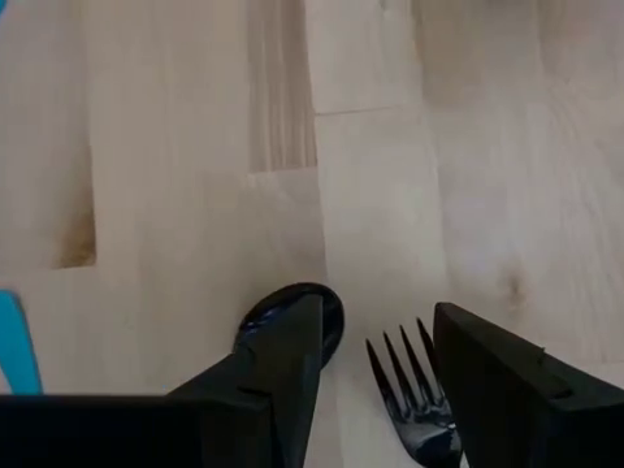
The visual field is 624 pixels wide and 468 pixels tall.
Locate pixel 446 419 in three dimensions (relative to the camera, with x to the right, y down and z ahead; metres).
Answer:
(0.051, 0.071, 0.157)

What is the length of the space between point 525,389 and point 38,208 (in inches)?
7.49

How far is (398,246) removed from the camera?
0.537 feet

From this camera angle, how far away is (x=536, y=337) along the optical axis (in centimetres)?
15.6

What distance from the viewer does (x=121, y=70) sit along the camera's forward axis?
180 mm

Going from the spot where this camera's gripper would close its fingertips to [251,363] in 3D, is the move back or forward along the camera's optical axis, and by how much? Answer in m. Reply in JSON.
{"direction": "back", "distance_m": 0.040}

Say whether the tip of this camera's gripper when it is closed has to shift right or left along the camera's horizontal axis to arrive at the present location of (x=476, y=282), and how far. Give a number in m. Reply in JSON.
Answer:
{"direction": "right", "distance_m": 0.046}

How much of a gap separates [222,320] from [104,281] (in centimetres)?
5.1

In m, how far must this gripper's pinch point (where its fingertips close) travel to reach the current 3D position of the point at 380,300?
0.056

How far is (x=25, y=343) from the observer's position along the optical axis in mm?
176

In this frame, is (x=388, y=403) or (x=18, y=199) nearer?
(x=388, y=403)

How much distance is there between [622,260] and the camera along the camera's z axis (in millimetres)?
154

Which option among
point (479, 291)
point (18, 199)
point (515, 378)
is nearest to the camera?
point (515, 378)

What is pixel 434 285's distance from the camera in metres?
0.161

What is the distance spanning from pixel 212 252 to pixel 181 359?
4.4 centimetres

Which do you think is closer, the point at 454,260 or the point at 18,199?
the point at 454,260

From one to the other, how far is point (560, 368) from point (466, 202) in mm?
106

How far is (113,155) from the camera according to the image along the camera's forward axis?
0.584ft

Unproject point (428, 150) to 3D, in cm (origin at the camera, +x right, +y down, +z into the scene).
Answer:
(4.6, -3.3, 16.4)

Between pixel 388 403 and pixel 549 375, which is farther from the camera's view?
pixel 388 403

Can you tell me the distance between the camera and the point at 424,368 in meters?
0.160

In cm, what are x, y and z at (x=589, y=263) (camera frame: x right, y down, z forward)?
(10.8, 1.1, 15.5)

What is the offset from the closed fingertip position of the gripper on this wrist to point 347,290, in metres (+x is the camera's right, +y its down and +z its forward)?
(-0.004, 0.003, 0.057)

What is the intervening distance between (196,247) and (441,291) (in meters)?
0.098

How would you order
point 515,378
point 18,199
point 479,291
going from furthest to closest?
point 18,199 > point 479,291 > point 515,378

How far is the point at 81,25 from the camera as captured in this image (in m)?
0.182

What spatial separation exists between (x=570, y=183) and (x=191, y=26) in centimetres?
16.5
